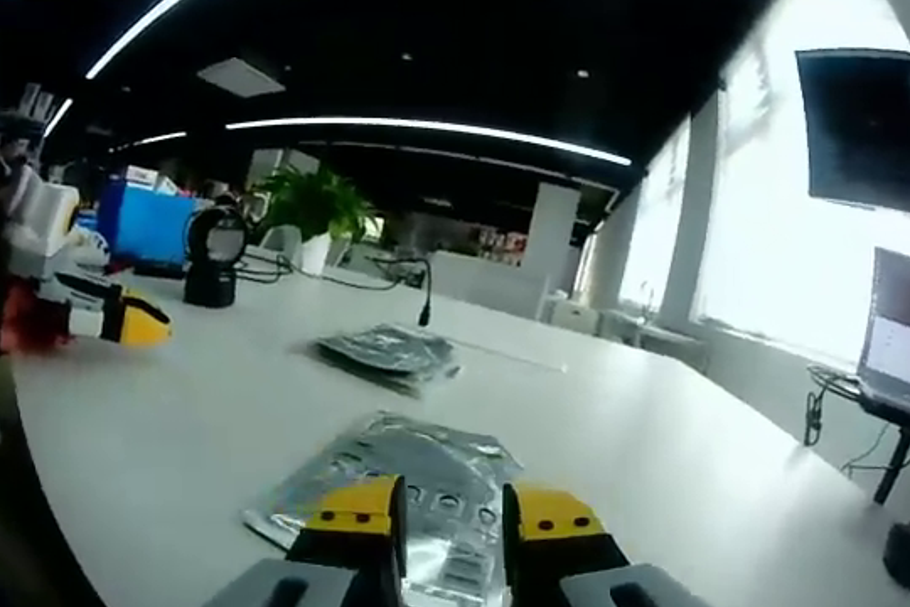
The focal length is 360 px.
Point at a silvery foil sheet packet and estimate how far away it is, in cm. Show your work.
Pixel: (405, 358)
Endpoints: (337, 335), (454, 374)
Apparent size = √((454 − 337)² + (374 − 335)²) = 123 px
True size ≈ 13.8 cm
Depth = focal length × true size / apparent size = 360 × 13.8 / 123 = 40.4 cm
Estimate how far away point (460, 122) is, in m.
3.82
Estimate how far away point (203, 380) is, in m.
0.22
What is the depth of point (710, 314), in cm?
163.8
